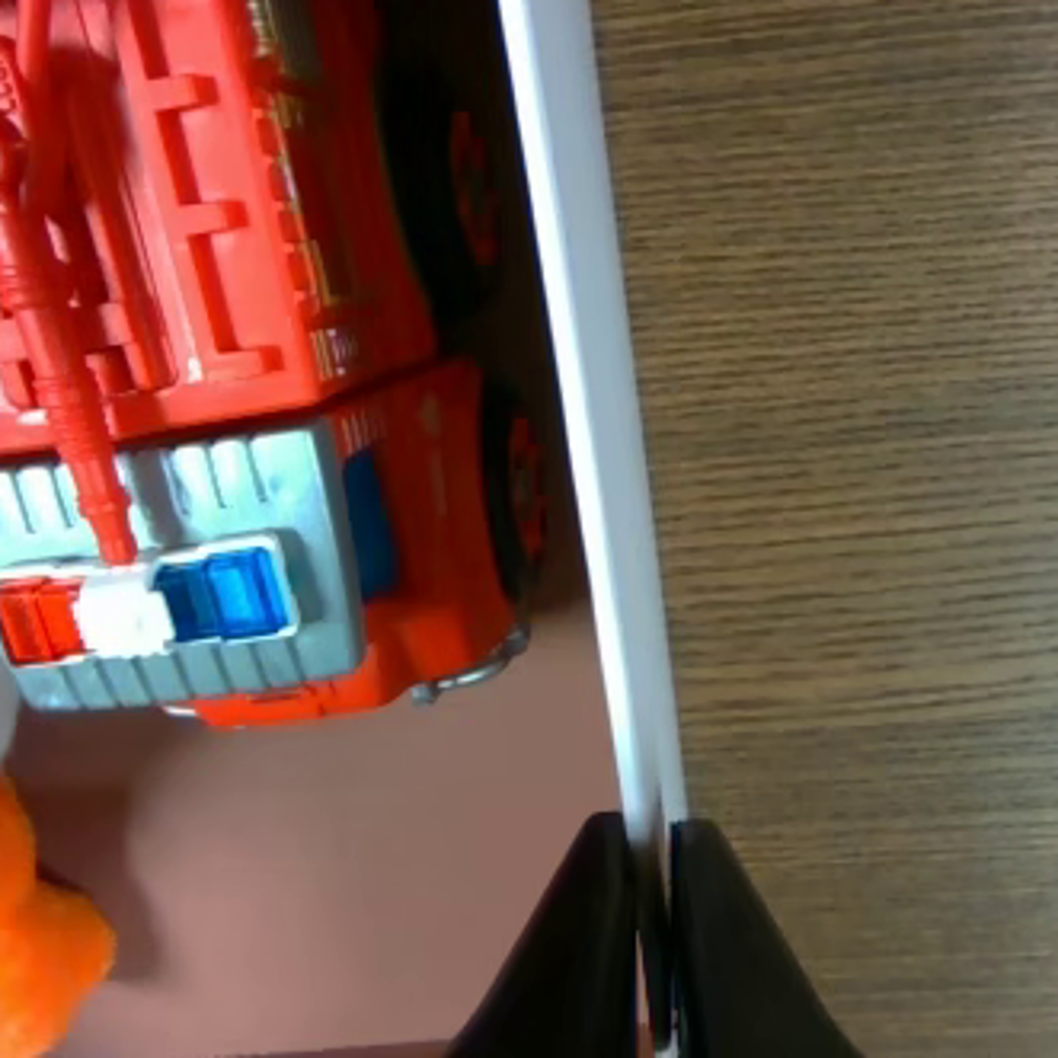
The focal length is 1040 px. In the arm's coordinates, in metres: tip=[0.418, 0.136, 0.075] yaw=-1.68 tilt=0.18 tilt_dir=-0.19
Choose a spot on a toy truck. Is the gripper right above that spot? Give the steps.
Toy truck: at (151, 190)
Where the gripper would land: (666, 557)
Gap right in the image ≈ -0.049 m
Gap up in the image ≈ 0.060 m
Image right, in the arm's axes = (cos(yaw), sin(yaw)) = (cos(-1.68), sin(-1.68)) = (-0.109, -0.994)
Image up, in the arm's axes = (-sin(yaw), cos(yaw)) = (0.994, -0.109)
Move = gap right × image right + gap up × image up = -0.049 × (-0.109, -0.994) + 0.060 × (0.994, -0.109) = (0.065, 0.042) m
Target = tip + move = (0.418, 0.136) + (0.065, 0.042) = (0.483, 0.178) m
Length of the move = √(0.065² + 0.042²) = 0.077 m
Lined up (within 0.02 m)? 0.077 ≥ 0.02, so no
